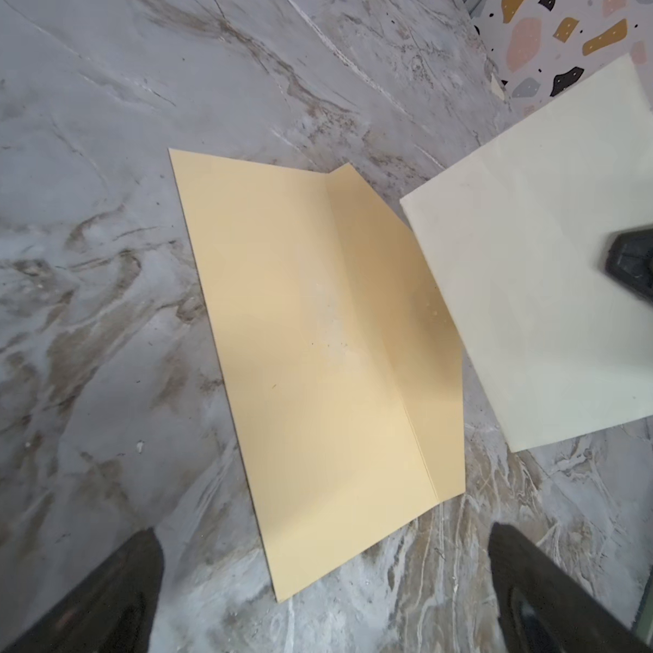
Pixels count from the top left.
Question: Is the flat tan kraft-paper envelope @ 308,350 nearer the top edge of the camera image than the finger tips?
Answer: Yes.

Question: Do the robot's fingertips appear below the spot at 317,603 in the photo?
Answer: No.

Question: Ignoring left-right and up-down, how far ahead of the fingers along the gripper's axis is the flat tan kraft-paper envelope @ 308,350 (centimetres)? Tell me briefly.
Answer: About 12.3 cm, forward only.

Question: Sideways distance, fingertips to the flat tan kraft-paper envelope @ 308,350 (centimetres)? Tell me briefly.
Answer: About 0.8 cm to the left, I think.

